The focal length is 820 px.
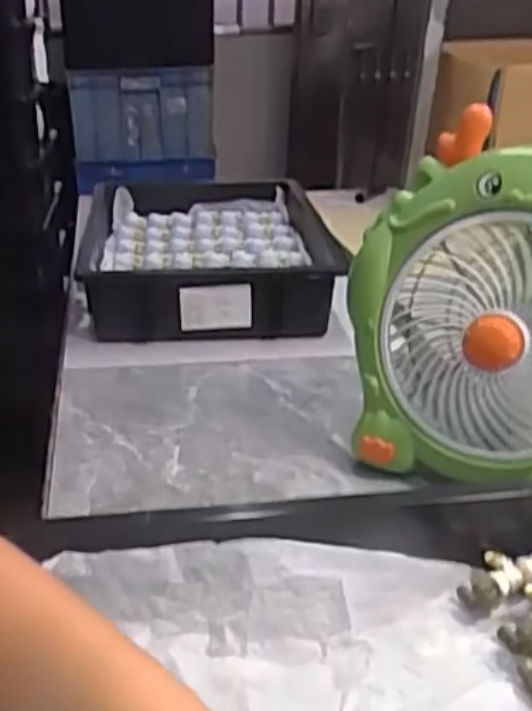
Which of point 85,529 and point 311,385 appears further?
point 311,385

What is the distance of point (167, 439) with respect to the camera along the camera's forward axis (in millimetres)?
759

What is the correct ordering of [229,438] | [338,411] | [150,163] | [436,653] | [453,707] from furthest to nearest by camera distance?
1. [150,163]
2. [338,411]
3. [229,438]
4. [436,653]
5. [453,707]

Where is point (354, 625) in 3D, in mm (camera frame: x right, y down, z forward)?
(51, 156, 463)

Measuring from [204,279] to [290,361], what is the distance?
0.433 feet

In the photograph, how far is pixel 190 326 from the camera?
37.70 inches

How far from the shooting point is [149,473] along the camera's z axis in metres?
0.705

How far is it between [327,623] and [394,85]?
2232mm

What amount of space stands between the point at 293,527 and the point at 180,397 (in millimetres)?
370

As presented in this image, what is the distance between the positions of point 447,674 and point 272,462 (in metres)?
0.306

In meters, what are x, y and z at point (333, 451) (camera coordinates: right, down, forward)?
(0.061, 0.090, 0.761)

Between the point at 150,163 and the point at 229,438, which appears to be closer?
the point at 229,438

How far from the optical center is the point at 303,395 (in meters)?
0.848

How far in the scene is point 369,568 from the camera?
1.620 ft

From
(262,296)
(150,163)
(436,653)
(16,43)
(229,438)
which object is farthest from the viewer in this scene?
(150,163)

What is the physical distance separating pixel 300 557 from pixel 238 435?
28.5 cm

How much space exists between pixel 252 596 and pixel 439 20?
1.169 m

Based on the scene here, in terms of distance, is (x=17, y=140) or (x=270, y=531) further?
(x=17, y=140)

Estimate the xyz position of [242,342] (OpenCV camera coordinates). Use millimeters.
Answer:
(-28, -12, 959)

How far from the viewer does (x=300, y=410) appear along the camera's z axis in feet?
2.663

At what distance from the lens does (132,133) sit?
228.0 cm

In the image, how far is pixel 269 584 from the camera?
46.8cm

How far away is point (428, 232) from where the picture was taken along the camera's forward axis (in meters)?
0.643
